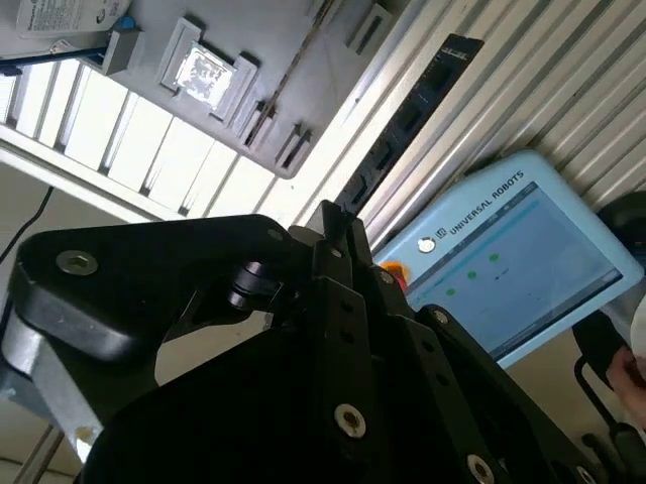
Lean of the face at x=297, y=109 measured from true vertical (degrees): 88
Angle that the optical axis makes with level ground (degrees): 58
